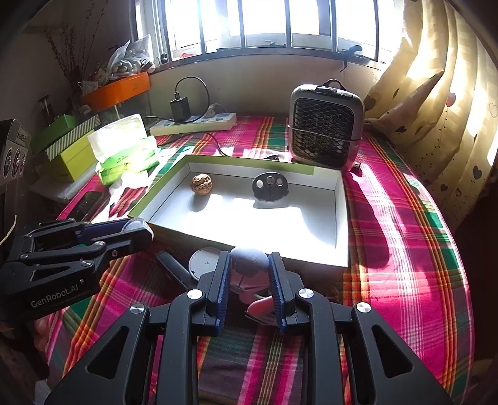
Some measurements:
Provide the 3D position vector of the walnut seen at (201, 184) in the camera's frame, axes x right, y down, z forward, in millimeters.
(-61, -32, 250)

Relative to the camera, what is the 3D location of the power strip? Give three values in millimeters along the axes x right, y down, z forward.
(-58, -215, 435)

